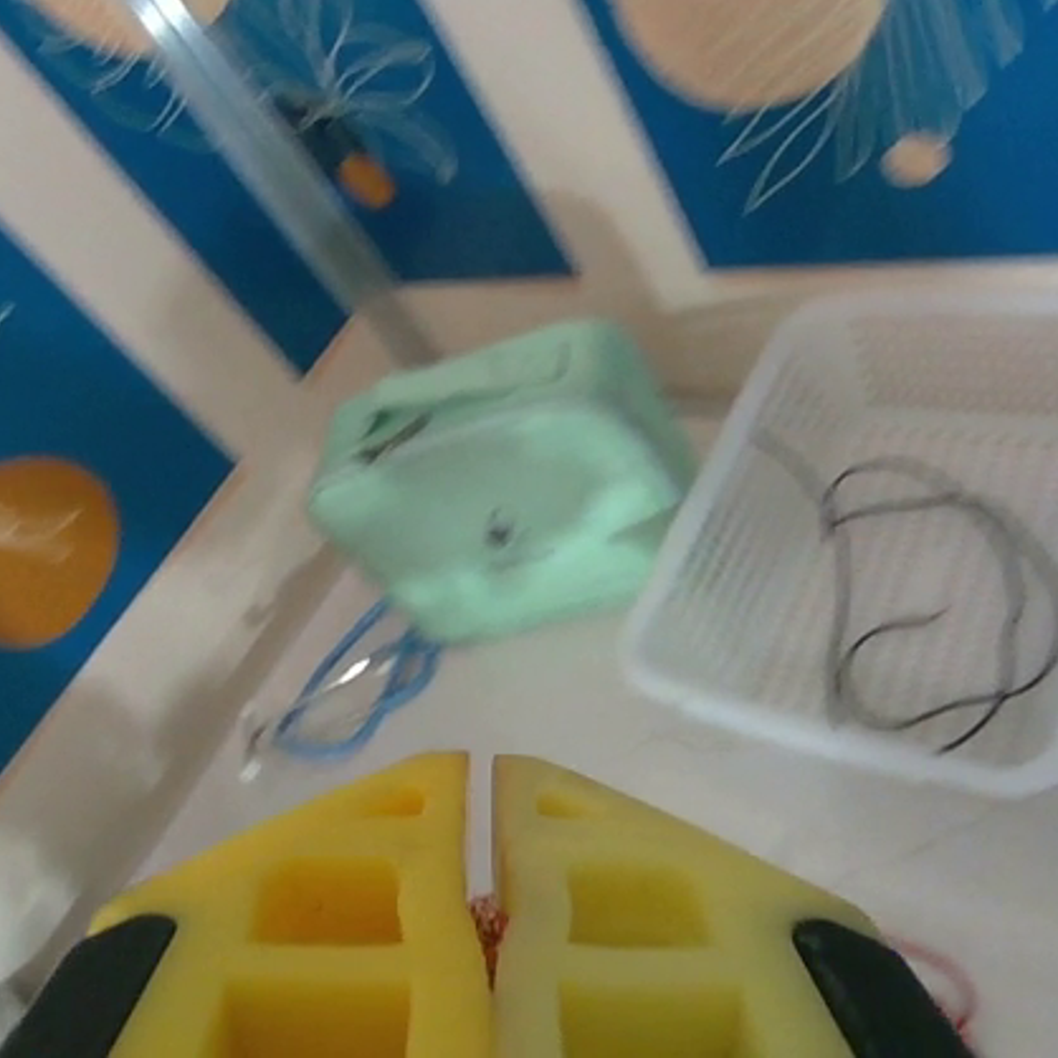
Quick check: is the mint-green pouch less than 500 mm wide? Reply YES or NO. YES.
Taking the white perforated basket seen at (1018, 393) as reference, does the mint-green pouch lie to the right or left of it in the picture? left
